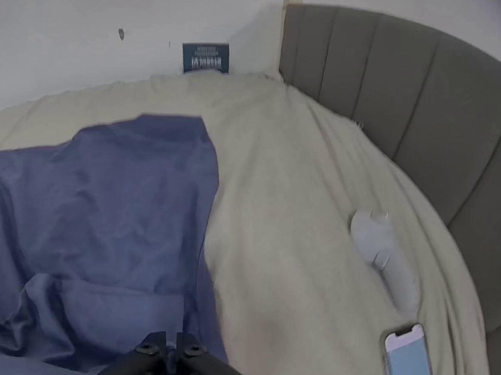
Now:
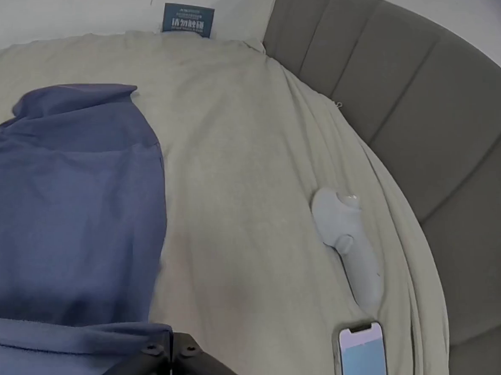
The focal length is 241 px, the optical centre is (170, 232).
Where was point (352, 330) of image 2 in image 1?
[397, 334]
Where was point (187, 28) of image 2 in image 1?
[207, 66]
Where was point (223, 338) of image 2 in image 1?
[288, 354]
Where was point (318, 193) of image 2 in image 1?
[355, 216]
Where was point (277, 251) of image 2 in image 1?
[326, 274]
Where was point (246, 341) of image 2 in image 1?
[308, 354]
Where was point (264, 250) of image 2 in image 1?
[315, 274]
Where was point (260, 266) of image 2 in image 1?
[313, 288]
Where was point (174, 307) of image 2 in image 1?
[245, 331]
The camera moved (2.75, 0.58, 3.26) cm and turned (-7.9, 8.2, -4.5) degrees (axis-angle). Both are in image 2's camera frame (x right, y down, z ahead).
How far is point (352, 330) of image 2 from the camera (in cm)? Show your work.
Same point in image 1: (397, 334)
Lens distortion: too large to triangulate
Depth ≈ 17.1 cm
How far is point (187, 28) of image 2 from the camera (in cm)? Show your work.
Same point in image 1: (207, 66)
Lens distortion: too large to triangulate
Depth ≈ 66.5 cm
